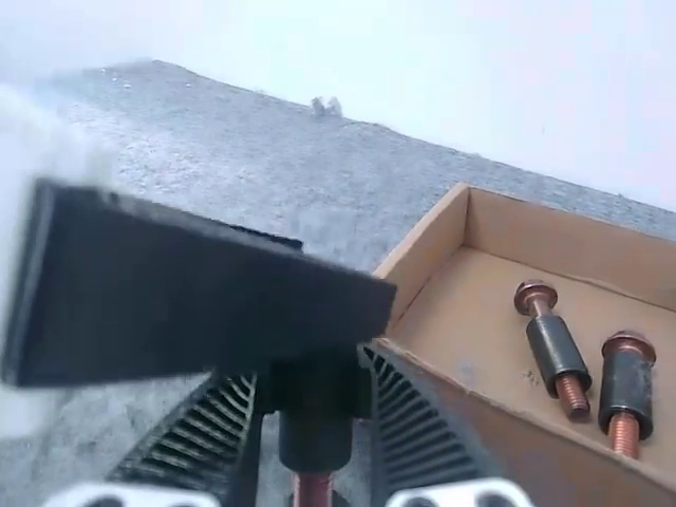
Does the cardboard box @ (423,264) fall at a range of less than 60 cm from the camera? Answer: yep
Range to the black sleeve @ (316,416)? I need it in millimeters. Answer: 113 mm
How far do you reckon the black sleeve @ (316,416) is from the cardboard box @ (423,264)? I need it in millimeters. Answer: 140 mm
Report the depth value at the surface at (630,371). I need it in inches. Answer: 8 in
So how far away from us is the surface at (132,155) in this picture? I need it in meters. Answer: 0.37 m
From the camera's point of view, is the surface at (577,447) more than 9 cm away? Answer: yep
